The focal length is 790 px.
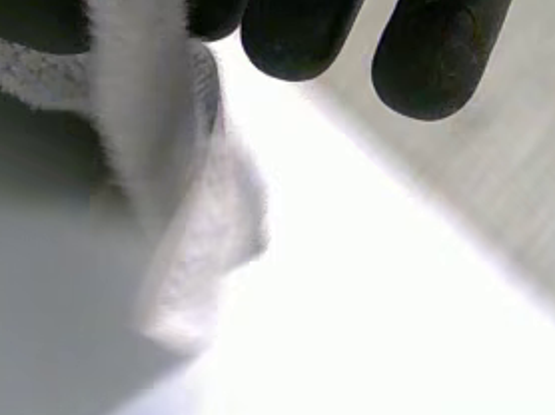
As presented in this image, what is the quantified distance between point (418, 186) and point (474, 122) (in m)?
0.067

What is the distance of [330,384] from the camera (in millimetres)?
406

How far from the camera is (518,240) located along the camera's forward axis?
0.635 metres

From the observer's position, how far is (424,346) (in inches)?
19.37

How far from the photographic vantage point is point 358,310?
0.474 m

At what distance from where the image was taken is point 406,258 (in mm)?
562

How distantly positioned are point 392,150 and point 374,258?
0.146 metres

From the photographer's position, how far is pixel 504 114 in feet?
2.024

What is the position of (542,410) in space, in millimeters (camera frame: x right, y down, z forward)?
(160, 122, 526)

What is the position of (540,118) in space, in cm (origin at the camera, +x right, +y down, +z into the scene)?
(19.4, -6.8, 61.0)

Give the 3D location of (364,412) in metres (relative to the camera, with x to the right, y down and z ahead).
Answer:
(0.041, 0.098, 0.409)

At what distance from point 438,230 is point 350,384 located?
0.241 meters

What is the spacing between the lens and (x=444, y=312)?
542mm

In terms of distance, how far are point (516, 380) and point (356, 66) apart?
261mm

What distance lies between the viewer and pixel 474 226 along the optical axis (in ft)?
2.111

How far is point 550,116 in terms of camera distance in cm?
60.6
